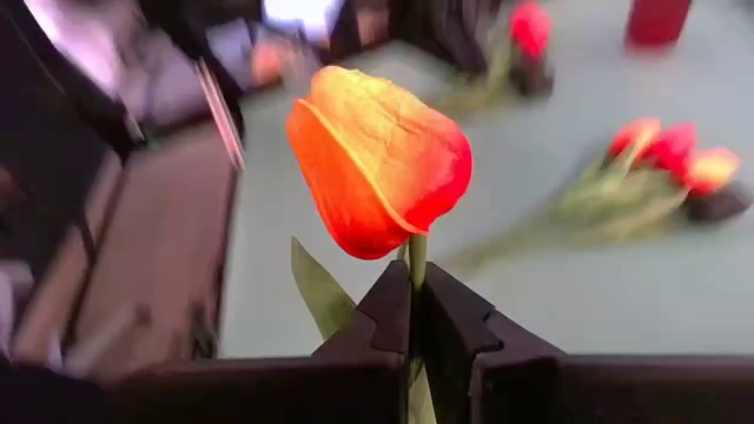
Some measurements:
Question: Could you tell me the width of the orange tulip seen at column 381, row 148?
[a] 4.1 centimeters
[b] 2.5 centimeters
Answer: a

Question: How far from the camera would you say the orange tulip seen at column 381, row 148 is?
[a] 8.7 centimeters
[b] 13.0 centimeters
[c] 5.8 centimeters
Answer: a

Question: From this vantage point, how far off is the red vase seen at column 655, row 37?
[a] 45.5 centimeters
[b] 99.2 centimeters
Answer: a

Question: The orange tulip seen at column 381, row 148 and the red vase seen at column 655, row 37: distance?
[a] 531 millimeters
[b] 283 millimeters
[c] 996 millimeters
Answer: a

